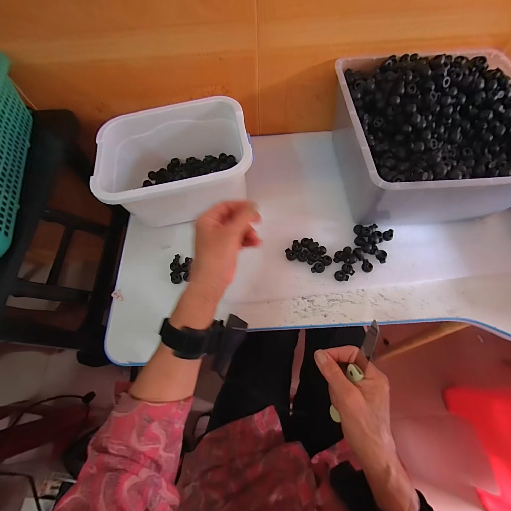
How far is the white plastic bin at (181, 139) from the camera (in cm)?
44.6
